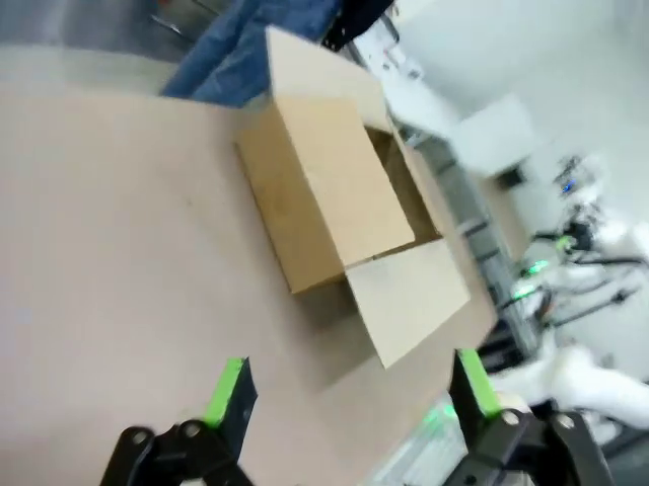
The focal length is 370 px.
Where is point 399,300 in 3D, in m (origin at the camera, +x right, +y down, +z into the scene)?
(0.103, 0.072, 0.501)

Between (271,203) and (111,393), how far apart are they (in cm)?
31.7

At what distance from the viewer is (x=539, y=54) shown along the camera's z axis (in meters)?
2.240

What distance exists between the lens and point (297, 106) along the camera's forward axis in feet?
1.577

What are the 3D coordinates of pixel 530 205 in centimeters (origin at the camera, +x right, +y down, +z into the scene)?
(168.3, -35.5, 267.1)

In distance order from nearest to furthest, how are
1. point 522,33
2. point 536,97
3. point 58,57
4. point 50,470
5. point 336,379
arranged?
point 50,470 → point 336,379 → point 58,57 → point 522,33 → point 536,97

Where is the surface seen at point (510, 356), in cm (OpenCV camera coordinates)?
(102.4, 59.8, 179.3)

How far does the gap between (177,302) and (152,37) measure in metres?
1.856

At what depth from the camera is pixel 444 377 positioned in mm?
691

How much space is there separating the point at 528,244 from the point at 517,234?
1.047 ft

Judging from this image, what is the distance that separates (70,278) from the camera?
29.5 cm

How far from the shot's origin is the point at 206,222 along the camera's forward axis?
44.0 centimetres

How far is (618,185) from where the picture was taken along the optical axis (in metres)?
2.211

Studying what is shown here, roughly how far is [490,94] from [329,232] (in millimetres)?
3012

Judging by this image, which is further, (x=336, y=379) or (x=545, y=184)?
(x=545, y=184)

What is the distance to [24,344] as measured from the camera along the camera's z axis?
240mm

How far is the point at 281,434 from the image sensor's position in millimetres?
393

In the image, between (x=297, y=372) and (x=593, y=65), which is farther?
(x=593, y=65)

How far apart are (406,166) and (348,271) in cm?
34.0

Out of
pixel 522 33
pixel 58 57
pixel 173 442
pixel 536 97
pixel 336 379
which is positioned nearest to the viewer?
pixel 173 442

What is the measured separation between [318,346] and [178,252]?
0.741ft

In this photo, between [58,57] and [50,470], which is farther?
[58,57]

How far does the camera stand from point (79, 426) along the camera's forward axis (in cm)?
24.9
